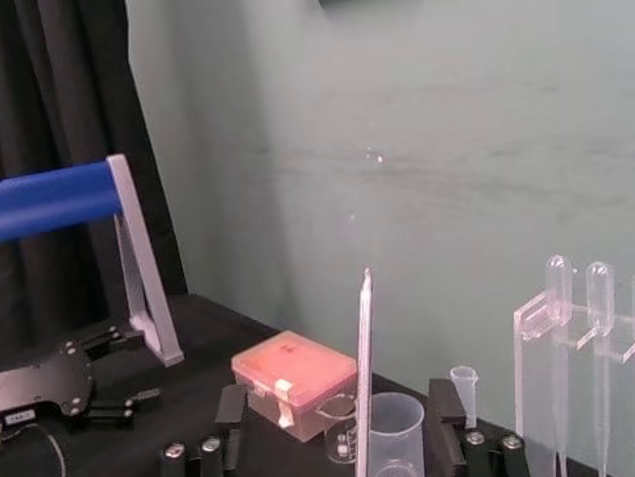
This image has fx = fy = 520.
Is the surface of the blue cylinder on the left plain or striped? plain
Depth reading at the dark curtain at (0, 54) (centimetres)? Round it. 100 cm.
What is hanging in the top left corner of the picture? a black curtain
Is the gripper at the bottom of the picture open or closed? open
